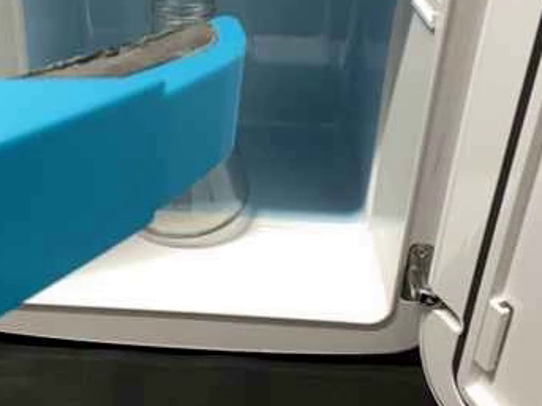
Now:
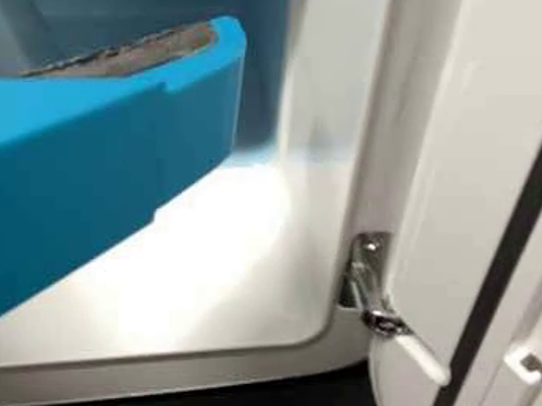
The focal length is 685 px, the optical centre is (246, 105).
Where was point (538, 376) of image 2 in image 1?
[507, 311]
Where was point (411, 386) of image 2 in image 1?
[443, 341]
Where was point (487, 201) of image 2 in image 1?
[479, 216]
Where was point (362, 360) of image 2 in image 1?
[416, 338]
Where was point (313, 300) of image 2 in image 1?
[386, 296]
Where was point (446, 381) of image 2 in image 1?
[461, 330]
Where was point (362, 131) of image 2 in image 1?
[416, 182]
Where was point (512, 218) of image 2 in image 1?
[490, 224]
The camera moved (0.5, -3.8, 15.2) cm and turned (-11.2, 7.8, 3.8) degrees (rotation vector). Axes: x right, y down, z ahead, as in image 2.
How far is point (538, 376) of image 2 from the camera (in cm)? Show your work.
Same point in image 1: (507, 311)
Lens distortion: small
Corrected for the turn = (507, 311) rotated by (11.2, -7.8, -3.8) degrees = (405, 153)
Shift in y = 153 - 376 = -223 px
Pixels from centre = 153 - 105 = 48 px
Depth = (focal length * move down - pixels from centre * move ahead) / shift = (685 * (-3.8) - 48 * 15.2) / (-223) = (-2603 - 729.6) / (-223) = -3332.6 / (-223) = 14.9 cm
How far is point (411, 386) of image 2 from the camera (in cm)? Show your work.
Same point in image 1: (443, 341)
Lens distortion: small
Corrected for the turn = (443, 341) rotated by (11.2, -7.8, -3.8) degrees = (349, 185)
Shift in y = 185 - 386 = -201 px
Pixels from centre = 185 - 105 = 80 px
Depth = (focal length * move down - pixels from centre * move ahead) / shift = (685 * (-3.8) - 80 * 15.2) / (-201) = (-2603 - 1216) / (-201) = -3819 / (-201) = 19.0 cm
